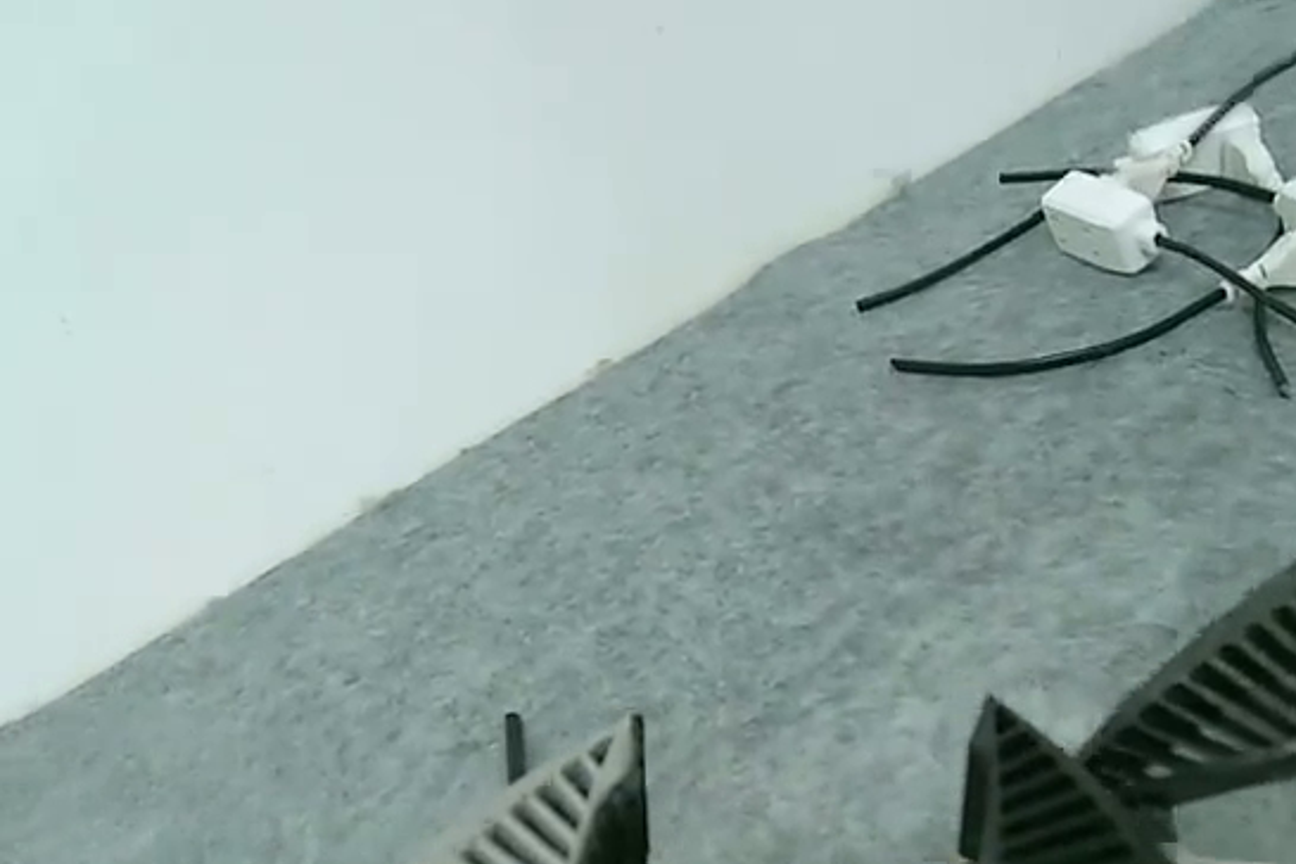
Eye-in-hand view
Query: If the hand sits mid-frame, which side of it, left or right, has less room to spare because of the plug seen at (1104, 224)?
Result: right
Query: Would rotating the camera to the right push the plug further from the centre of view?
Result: no
